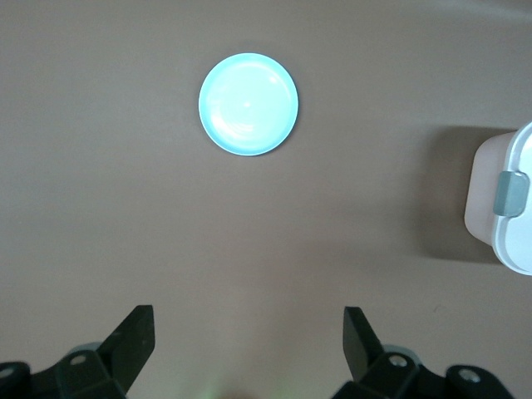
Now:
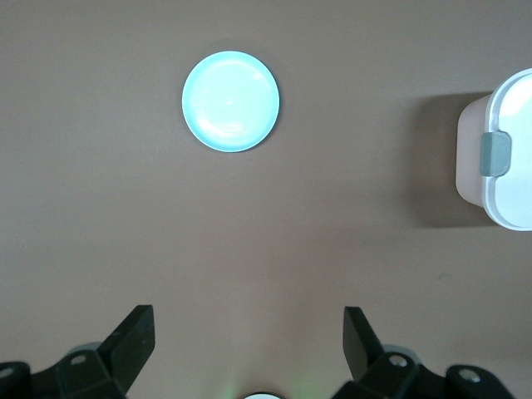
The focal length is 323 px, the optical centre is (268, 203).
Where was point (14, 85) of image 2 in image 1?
[32, 58]
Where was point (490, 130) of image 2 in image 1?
[509, 169]
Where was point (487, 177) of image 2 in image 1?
[500, 216]
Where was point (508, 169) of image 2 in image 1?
[522, 212]
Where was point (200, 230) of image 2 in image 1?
[200, 230]
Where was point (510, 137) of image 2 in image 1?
[529, 179]
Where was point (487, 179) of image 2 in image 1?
[500, 218]
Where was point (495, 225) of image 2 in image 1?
[500, 265]
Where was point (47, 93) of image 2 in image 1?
[64, 71]
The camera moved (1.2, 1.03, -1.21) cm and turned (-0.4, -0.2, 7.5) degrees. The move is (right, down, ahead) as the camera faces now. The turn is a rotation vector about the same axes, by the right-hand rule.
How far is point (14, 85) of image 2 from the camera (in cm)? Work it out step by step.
Same point in image 1: (32, 58)
Lens distortion: small
With the camera's turn undone = (32, 58) rotated by (0.4, 0.2, -7.5) degrees = (16, 88)
Parallax in y = 88 − 85 = 3 px, too small to triangulate
Estimated depth ≈ 63.7 cm
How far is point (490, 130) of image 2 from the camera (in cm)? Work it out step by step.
Same point in image 1: (509, 169)
Lens distortion: small
With the camera's turn undone = (509, 169) rotated by (0.4, 0.2, -7.5) degrees = (504, 135)
Parallax in x = 504 − 490 = 14 px
Pixels from centre = 504 − 268 = 236 px
Depth = (focal length × move right − pixels from centre × move ahead) ÷ parallax = (323 × 1.2 − 236 × (-1.21)) ÷ 14 = (387.6 − (-285.56)) ÷ 14 = 673.16 ÷ 14 = 48.1 cm
